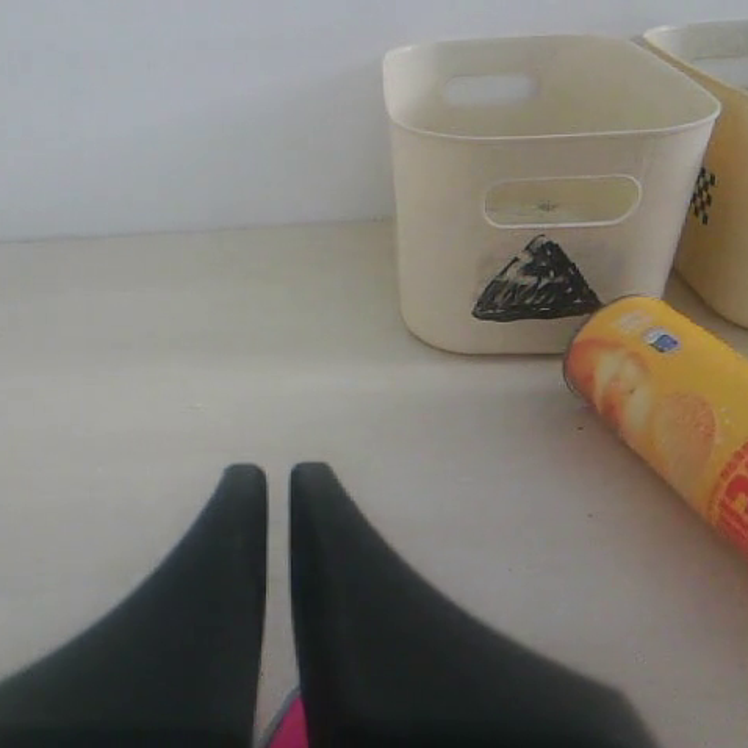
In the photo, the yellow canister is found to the right of the gripper.
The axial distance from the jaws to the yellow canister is 20.4 cm.
